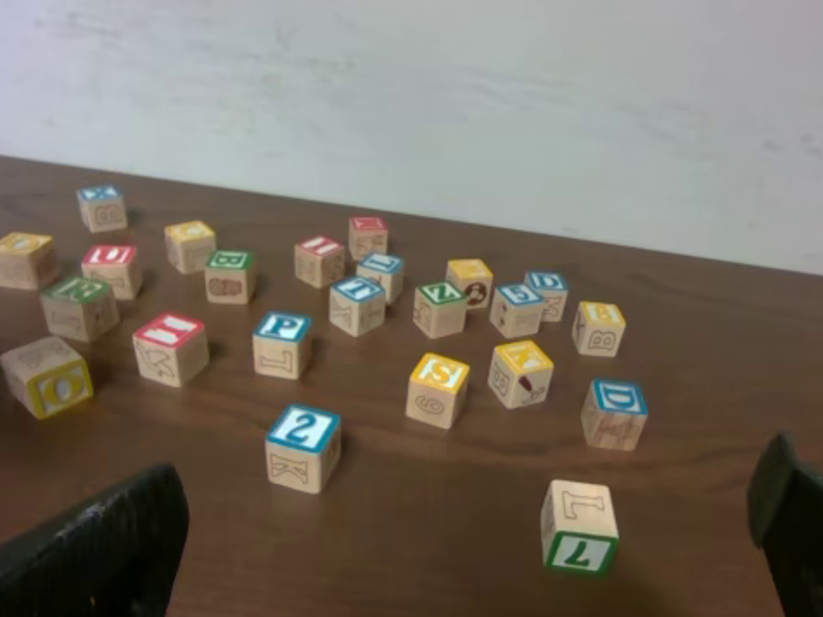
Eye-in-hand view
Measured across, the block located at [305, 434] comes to 3.9 centimetres.
